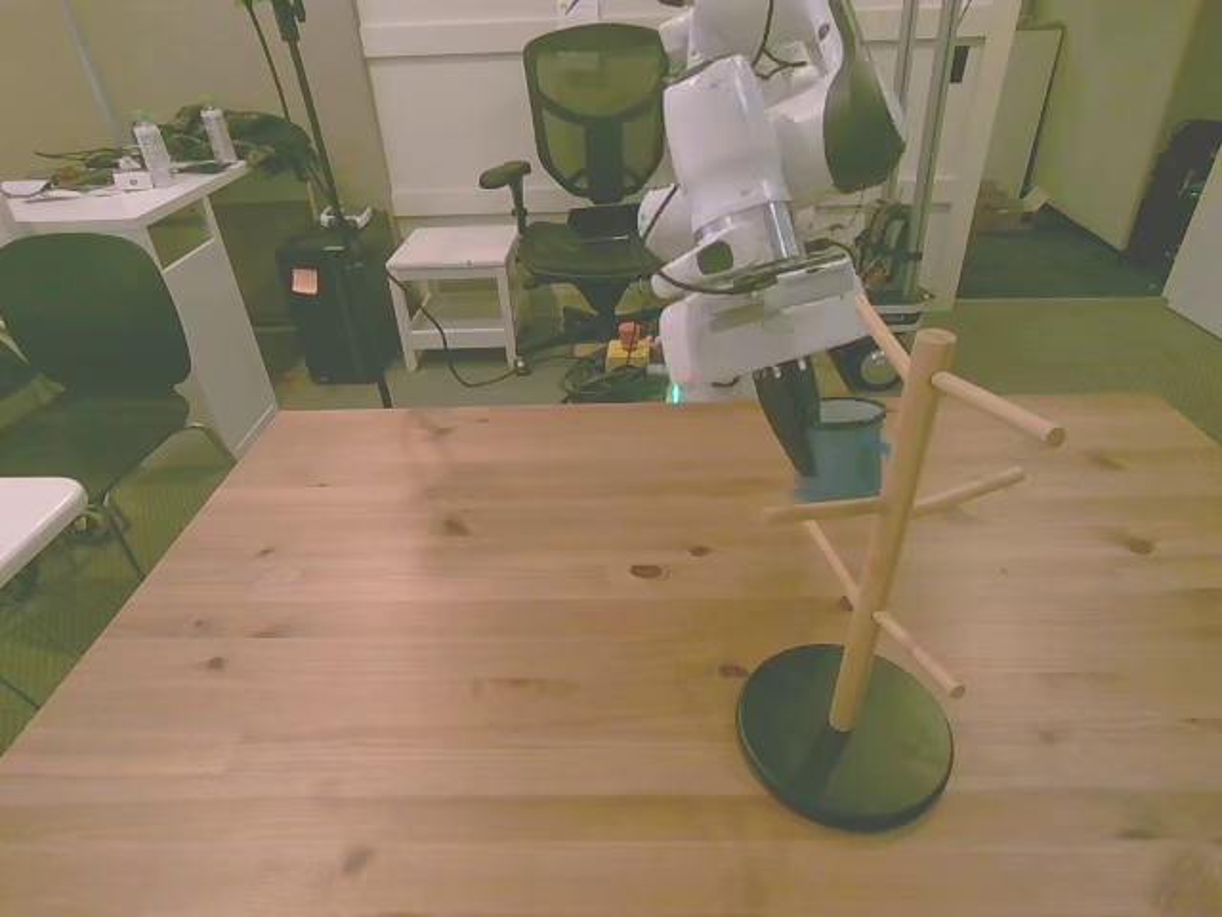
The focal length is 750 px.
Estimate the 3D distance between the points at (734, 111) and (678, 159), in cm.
5.6
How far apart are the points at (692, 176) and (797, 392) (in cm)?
19.6
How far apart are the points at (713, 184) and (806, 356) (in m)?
0.16
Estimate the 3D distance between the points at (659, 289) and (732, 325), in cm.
6.6
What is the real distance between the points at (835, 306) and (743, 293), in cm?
9.3
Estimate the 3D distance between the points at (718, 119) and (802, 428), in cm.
25.6
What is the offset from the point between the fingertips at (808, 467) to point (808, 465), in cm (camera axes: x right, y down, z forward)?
-0.4, -0.2, -1.3
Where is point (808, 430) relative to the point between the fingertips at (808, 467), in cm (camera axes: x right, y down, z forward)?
-0.3, -3.1, -1.2
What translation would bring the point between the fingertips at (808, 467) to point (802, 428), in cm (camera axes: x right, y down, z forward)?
-0.8, -3.2, -1.4
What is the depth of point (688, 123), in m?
0.60
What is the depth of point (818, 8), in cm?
67.5
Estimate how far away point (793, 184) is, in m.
0.66
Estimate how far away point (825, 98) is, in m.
0.62
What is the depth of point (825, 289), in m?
0.65
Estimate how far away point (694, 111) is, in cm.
59.3
